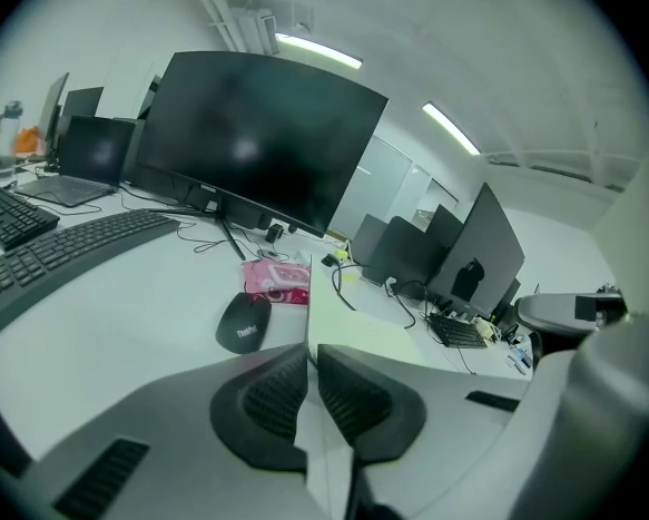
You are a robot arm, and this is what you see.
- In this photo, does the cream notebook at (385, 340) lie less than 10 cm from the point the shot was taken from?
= Nope
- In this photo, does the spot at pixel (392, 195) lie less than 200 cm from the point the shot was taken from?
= Nope
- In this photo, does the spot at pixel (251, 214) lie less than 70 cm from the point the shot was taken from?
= Yep
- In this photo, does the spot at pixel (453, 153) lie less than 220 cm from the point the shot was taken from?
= Nope
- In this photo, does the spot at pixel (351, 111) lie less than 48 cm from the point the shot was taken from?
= Yep
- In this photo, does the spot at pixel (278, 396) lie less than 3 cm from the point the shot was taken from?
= Nope
